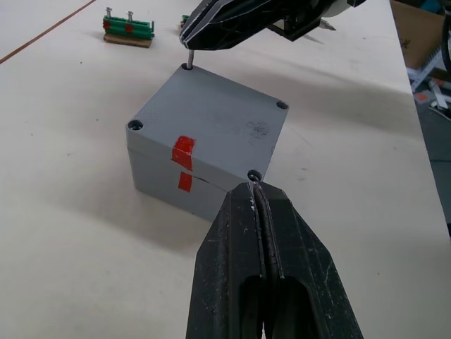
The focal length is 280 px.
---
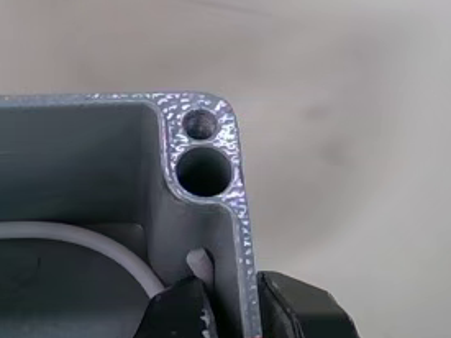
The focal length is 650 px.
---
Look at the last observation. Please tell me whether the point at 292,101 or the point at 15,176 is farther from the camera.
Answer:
The point at 292,101
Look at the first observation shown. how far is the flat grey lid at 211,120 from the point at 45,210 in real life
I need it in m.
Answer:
0.111 meters
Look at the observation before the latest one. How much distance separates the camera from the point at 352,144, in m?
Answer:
0.254 meters
